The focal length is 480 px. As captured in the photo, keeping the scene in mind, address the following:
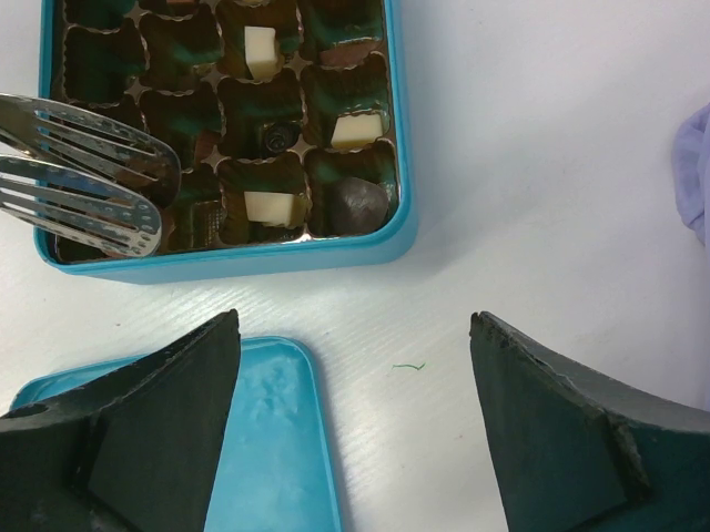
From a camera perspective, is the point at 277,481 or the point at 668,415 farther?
the point at 277,481

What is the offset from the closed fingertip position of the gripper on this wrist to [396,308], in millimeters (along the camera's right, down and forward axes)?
(23, 5, 104)

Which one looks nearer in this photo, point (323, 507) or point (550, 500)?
point (550, 500)

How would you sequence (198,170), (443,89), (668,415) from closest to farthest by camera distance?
1. (668,415)
2. (198,170)
3. (443,89)

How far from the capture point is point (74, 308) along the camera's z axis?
288 mm

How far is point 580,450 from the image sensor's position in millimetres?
76

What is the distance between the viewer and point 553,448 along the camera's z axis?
0.09m

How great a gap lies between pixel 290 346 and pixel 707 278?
21.0 centimetres

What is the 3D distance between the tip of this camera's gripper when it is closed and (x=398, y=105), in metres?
0.11

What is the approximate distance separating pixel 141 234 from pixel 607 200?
219 mm

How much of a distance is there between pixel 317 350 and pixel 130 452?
7.18 inches

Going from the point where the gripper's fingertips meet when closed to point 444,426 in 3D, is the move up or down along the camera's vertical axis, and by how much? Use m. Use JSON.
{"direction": "down", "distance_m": 0.064}

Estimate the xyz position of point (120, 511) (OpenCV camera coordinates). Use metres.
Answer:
(-0.037, 0.038, 0.074)

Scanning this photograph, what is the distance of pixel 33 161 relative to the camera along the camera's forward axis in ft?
0.54

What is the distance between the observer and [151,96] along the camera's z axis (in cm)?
24.6

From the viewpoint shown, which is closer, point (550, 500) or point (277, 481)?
point (550, 500)

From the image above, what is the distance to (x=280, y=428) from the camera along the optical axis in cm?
25.3

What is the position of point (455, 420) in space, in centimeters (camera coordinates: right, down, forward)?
(5.0, 7.8, 24.0)

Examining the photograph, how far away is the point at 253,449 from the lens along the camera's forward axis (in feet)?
0.83

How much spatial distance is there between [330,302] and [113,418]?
189 mm

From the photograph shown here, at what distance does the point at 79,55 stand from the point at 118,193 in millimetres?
133

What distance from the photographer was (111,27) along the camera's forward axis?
0.871 feet

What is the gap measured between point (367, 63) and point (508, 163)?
8.9 cm

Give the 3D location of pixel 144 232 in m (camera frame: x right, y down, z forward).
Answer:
(-0.083, -0.013, 0.190)

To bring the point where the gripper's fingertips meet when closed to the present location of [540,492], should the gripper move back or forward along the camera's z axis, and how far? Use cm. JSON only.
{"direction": "back", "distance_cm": 5.7}

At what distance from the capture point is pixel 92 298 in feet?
0.94

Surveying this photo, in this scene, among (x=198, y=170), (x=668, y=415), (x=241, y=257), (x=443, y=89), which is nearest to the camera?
(x=668, y=415)
